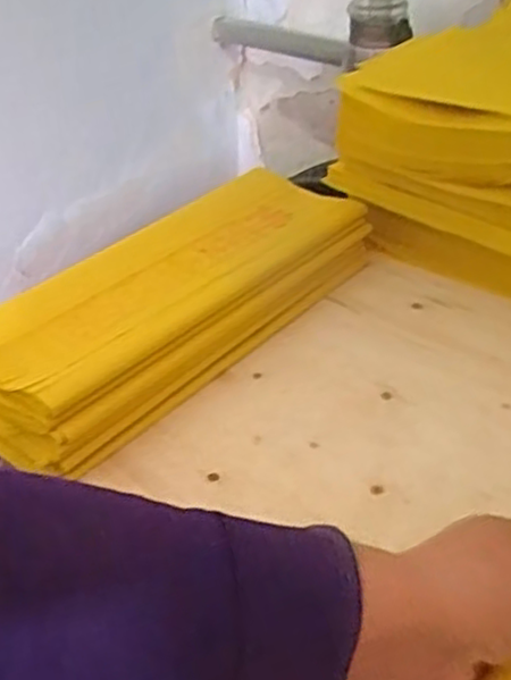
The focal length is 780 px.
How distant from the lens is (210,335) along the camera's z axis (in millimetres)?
589

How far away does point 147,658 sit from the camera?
266 mm

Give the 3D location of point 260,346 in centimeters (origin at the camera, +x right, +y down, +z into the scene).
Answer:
(0.4, 0.5, 63.2)

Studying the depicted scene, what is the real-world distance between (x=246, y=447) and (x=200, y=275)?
0.499 feet

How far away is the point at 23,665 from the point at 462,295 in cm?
54.0

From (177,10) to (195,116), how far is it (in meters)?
0.175

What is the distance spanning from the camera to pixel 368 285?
708mm

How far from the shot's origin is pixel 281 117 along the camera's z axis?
1.226 metres

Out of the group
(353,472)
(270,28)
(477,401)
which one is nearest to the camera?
(353,472)

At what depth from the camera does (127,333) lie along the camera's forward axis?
0.554 m

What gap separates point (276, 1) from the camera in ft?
3.803

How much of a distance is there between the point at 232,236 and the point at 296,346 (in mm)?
121

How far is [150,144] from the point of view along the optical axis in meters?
1.165

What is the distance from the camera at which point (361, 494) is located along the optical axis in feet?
1.673

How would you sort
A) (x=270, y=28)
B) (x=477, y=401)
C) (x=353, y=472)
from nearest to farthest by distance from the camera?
(x=353, y=472) < (x=477, y=401) < (x=270, y=28)

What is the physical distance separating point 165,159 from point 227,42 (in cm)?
20.9

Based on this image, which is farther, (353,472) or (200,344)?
(200,344)

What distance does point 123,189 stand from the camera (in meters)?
1.148

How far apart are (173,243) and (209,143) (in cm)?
63.0

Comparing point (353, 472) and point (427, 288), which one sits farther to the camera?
point (427, 288)

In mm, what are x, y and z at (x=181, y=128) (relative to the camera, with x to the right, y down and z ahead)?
(-117, -332, 1205)

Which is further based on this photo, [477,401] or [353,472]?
[477,401]

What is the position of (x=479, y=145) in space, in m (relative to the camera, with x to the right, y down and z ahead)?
(0.179, -0.155, 0.620)
